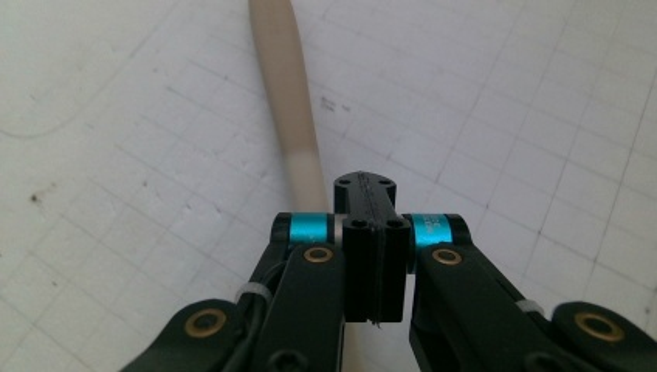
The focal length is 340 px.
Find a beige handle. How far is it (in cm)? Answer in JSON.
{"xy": [293, 86], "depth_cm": 16.7}
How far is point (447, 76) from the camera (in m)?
0.171
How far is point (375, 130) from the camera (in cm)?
16.3
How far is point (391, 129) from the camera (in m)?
0.163
